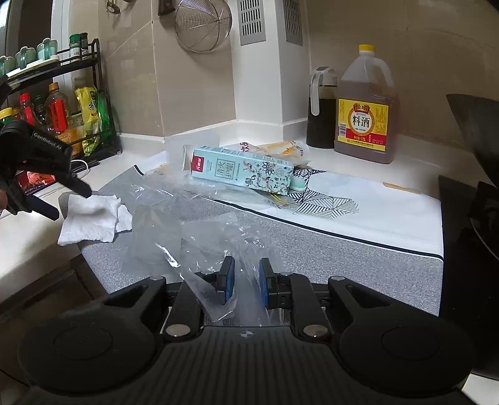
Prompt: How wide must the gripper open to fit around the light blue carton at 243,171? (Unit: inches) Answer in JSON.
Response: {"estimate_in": 1.8}

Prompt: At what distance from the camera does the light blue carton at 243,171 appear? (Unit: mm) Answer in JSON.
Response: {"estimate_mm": 300}

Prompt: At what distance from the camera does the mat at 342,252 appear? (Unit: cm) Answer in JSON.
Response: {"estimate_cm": 19.7}

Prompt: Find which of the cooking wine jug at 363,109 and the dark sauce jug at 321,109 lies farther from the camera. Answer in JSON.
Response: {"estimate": "dark sauce jug"}

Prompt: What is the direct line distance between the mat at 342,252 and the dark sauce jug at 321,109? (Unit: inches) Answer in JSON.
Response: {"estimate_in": 15.6}

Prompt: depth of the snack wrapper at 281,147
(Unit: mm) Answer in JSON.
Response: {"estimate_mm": 384}

